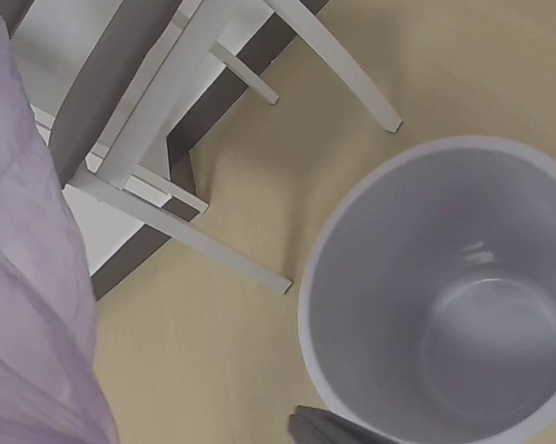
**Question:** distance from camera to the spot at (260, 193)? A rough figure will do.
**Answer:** around 0.81 m

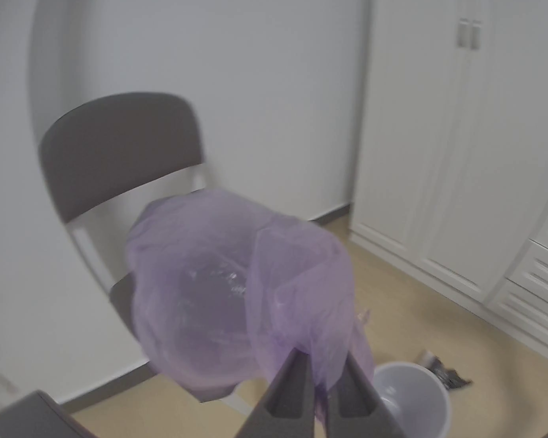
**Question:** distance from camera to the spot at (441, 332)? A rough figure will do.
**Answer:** around 0.57 m

